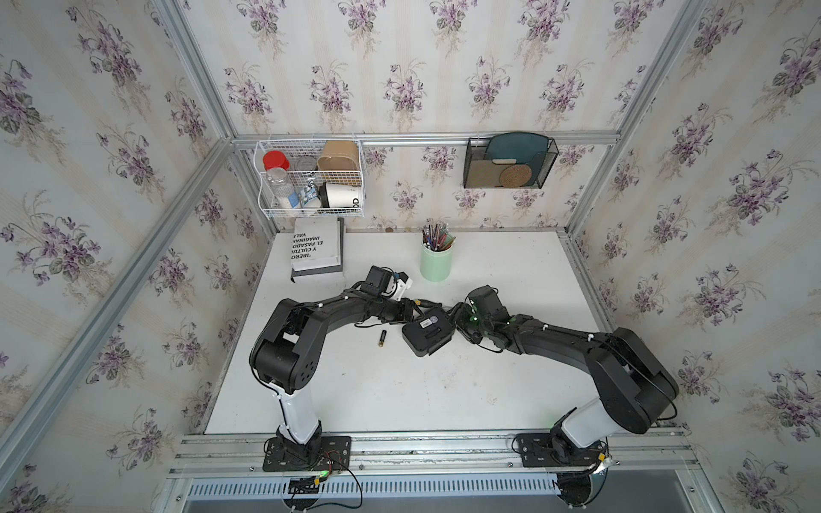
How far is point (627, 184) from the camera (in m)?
0.973
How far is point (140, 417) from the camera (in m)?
0.660
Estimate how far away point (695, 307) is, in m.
0.752
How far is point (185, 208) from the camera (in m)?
0.741
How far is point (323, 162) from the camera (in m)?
0.909
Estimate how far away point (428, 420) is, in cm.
82.2
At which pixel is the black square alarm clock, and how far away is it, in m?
(425, 335), 0.910 m
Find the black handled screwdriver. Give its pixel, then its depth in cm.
(424, 302), 99.8 cm
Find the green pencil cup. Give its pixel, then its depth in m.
(436, 265), 1.065 m
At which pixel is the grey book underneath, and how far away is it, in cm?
(323, 270), 105.6 cm
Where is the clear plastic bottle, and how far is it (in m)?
(280, 184), 0.874 m
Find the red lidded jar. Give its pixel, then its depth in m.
(272, 158), 0.939 m
